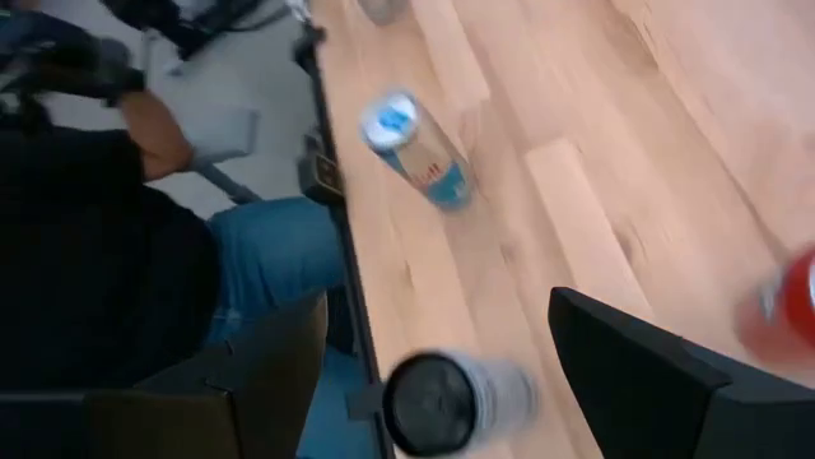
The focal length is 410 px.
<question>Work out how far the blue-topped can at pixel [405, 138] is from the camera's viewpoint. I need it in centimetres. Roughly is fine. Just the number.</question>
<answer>30</answer>
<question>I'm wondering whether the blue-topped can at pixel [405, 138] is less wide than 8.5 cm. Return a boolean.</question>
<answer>true</answer>
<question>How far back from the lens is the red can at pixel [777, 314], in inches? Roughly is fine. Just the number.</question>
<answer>11</answer>
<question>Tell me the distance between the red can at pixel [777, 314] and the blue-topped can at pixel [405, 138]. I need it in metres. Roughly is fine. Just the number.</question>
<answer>0.28</answer>
